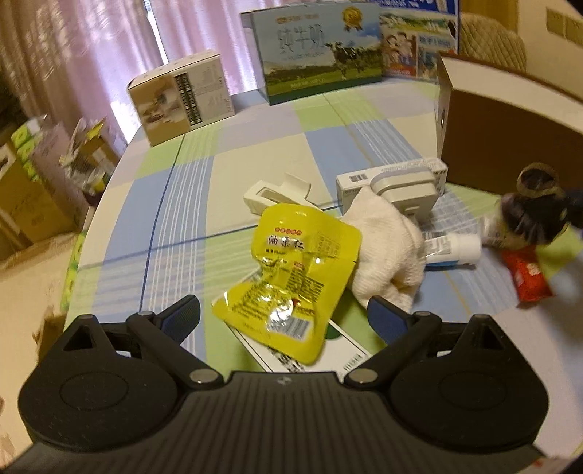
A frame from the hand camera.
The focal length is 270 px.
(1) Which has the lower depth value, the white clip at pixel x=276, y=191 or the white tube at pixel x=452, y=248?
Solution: white tube
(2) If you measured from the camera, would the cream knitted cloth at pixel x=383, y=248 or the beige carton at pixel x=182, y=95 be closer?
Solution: cream knitted cloth
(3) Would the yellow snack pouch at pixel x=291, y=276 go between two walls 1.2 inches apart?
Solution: No
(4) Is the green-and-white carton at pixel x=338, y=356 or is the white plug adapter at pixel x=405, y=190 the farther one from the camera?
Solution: white plug adapter
